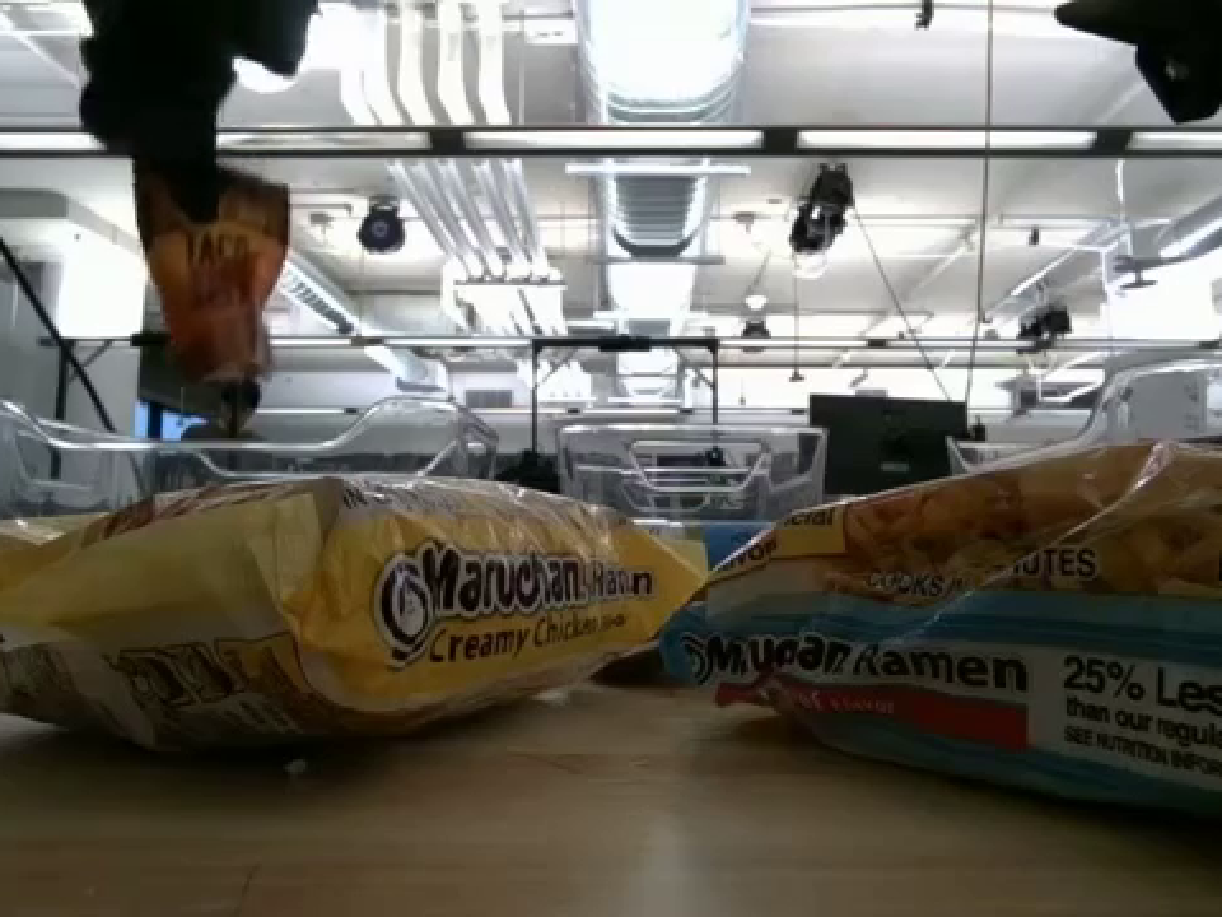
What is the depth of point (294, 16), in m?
0.469
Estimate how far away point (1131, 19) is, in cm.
40.8
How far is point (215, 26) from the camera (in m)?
0.445
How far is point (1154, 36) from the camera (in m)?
0.409
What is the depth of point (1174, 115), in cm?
45.2
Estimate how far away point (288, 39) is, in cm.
46.7
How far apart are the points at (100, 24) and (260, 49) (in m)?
0.085
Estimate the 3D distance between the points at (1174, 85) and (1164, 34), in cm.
6.3
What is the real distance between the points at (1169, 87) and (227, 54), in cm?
53.5
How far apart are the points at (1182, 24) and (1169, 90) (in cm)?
5.7
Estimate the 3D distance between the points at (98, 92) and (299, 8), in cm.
13.1
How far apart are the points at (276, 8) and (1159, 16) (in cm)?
46.2
